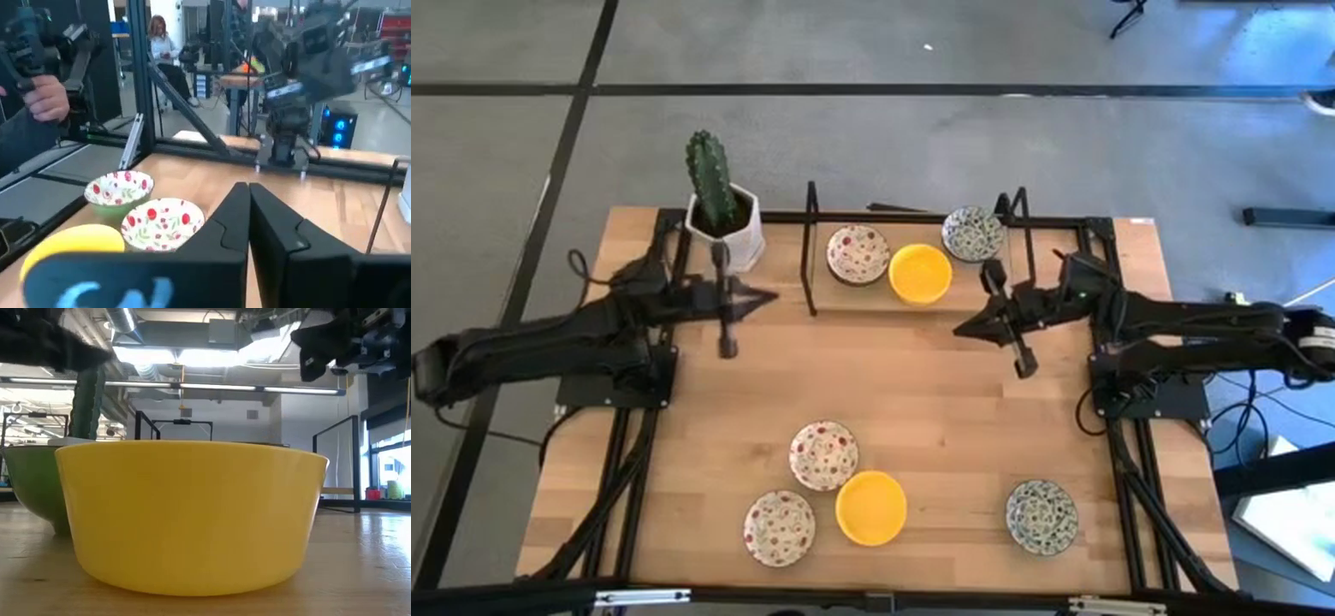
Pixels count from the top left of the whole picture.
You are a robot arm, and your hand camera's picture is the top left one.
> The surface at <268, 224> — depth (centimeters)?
7.3 cm
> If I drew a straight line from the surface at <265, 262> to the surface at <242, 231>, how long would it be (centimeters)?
1.9 cm
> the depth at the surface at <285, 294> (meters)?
0.062 m
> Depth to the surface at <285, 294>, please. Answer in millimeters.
62 mm
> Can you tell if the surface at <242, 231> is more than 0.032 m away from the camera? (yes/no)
Yes
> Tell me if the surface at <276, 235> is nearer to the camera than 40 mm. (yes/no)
No
